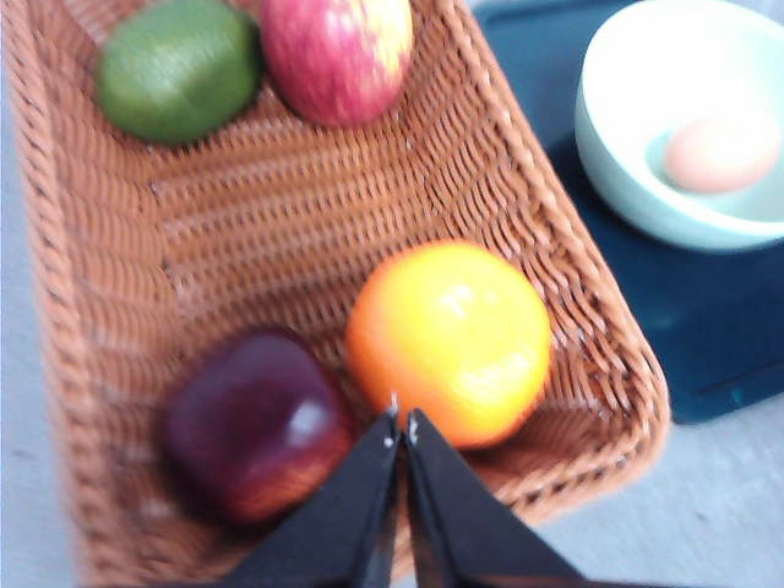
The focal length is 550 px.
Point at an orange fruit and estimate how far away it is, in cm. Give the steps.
Position in the image: (447, 341)
Endpoints: (359, 293), (544, 384)
Apparent size = √((544 - 359)² + (384 - 293)²) = 206 px
True size ≈ 7.6 cm
Depth = focal length × true size / apparent size = 550 × 7.6 / 206 = 20.3 cm
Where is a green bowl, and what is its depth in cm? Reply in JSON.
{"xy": [686, 123], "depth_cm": 32.2}
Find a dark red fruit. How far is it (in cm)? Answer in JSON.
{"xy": [254, 423], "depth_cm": 17.2}
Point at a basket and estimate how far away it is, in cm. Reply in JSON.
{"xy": [294, 244], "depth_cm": 26.5}
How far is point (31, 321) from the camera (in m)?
0.249
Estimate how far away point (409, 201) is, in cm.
28.4
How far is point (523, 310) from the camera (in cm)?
19.8
